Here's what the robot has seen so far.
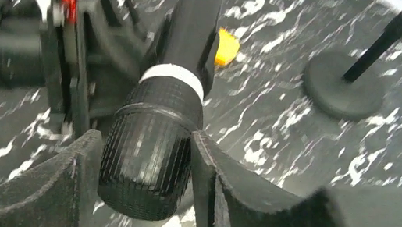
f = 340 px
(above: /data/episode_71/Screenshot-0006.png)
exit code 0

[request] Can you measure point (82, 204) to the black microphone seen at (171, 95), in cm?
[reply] 6.5
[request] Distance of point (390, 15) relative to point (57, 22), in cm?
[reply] 57.8
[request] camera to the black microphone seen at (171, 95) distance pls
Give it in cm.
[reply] 15.7
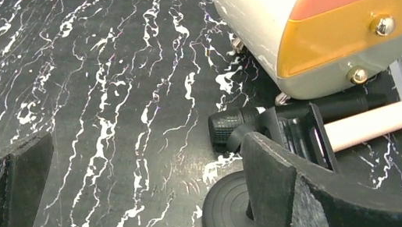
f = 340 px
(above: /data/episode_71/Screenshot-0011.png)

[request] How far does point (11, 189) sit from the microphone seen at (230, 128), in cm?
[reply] 33.1
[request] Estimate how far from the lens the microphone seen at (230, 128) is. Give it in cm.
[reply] 42.0
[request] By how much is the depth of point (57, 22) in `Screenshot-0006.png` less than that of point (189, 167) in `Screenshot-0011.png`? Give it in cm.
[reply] 24.4
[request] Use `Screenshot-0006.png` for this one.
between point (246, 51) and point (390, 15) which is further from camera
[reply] point (390, 15)
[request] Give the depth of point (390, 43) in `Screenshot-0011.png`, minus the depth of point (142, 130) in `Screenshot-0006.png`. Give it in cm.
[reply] 28.1
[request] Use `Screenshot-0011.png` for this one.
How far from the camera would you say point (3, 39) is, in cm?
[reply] 59.0
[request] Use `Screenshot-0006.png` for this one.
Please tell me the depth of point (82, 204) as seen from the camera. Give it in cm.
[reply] 11.4
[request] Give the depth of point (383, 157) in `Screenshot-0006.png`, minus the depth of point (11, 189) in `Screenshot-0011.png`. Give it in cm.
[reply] 36.0
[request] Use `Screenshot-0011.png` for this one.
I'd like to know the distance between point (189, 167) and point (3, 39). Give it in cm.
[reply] 43.9
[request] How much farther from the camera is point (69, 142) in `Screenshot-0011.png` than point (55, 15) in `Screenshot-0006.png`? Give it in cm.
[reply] 27.0
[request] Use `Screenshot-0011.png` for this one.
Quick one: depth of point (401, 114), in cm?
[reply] 43.9
